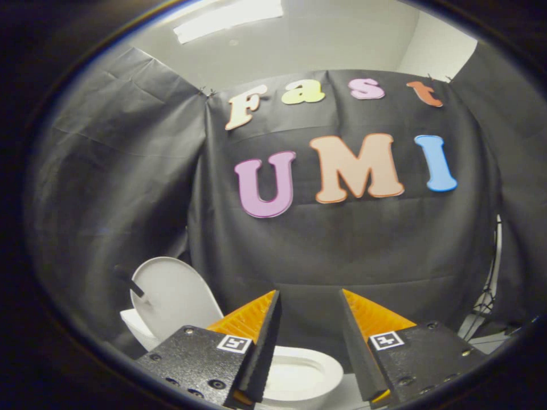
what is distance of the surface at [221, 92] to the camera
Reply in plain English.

Close to 101.0 centimetres.

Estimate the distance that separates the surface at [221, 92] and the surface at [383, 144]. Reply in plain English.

Just about 111.3 centimetres.

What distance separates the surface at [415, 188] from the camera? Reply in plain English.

About 53.4 centimetres from the camera.

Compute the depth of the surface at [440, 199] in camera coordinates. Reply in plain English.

Estimated at 48.4 centimetres.

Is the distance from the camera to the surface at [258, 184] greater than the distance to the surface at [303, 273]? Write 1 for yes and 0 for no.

1

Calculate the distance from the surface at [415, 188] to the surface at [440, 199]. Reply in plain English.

About 12.6 centimetres.

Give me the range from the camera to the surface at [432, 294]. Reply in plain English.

The camera is 42.9 centimetres from the surface at [432, 294].

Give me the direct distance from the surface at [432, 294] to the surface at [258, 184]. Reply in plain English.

Around 91.1 centimetres, point to point.

